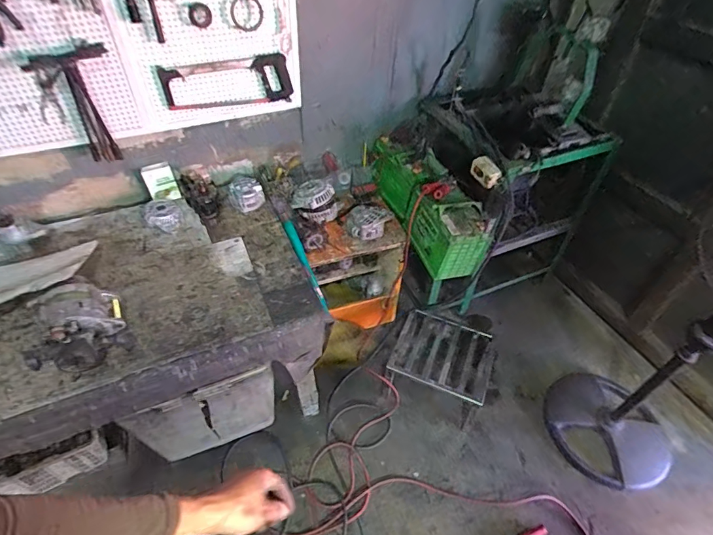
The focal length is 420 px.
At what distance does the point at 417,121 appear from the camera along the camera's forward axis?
1692 mm

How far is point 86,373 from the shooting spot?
1.01m

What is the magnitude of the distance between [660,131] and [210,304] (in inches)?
65.38

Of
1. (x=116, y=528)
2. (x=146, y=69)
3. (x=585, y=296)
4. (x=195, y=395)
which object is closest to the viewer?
(x=116, y=528)

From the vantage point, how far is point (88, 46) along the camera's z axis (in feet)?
3.59

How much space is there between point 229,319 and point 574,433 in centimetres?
130.3

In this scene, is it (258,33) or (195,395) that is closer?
(195,395)

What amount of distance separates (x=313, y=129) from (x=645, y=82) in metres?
1.25

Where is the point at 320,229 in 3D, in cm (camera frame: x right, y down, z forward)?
(-11.9, -12.6, 138.7)

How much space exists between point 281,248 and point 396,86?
2.652 ft

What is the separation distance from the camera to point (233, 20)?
1.19 m

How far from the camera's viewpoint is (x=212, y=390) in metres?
1.15

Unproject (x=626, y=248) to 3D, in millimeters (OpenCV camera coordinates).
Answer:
(1144, -79, 1757)

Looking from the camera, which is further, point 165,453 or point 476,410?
point 476,410

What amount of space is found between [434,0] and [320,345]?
1.27 m

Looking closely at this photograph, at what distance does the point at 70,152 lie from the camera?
50.74 inches

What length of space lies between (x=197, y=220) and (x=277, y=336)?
0.58 meters

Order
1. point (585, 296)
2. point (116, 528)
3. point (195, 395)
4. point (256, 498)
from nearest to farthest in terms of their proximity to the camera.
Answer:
1. point (116, 528)
2. point (256, 498)
3. point (195, 395)
4. point (585, 296)

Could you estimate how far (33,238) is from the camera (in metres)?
1.30

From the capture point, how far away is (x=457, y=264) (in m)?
1.48

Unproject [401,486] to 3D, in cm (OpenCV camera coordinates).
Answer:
(15.2, 73.2, 139.0)

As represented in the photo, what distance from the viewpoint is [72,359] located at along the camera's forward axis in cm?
94.5

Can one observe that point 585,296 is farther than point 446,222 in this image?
Yes
